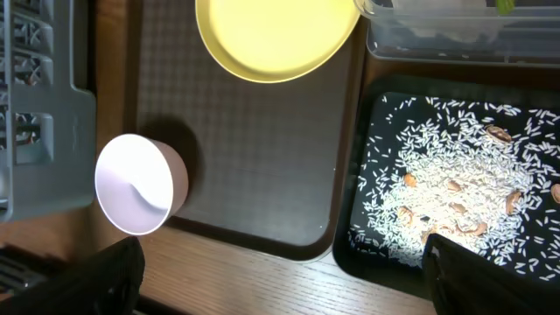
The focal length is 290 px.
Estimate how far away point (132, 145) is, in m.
0.341
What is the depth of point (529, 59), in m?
0.232
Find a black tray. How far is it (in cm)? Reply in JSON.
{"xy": [259, 136], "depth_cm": 32.3}
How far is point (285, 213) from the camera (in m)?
0.318
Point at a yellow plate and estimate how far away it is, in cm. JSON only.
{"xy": [271, 38], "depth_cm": 30.9}
